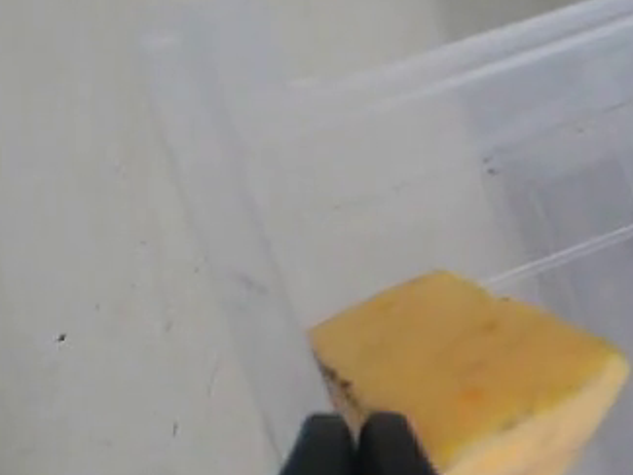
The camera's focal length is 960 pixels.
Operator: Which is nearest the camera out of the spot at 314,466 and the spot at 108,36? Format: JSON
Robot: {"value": "spot at 314,466"}
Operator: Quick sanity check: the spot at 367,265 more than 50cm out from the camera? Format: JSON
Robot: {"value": false}
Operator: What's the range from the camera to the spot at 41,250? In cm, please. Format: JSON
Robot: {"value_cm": 28.6}
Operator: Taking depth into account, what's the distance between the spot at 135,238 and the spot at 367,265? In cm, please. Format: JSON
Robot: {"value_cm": 7.6}
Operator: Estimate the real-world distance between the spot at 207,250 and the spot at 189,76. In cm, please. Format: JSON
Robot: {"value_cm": 5.8}
